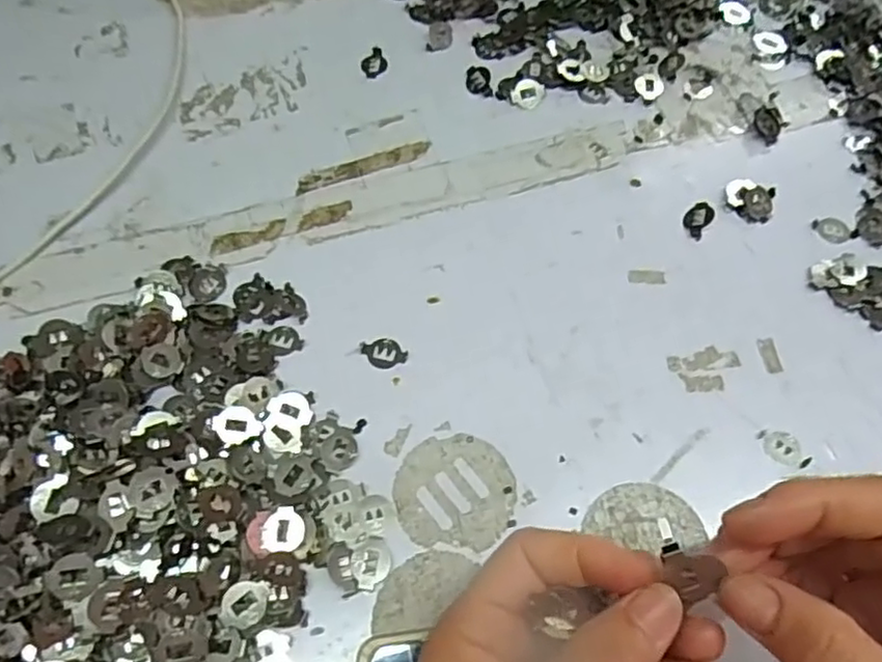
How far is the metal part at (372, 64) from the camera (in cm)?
42.1
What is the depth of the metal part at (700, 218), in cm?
36.9
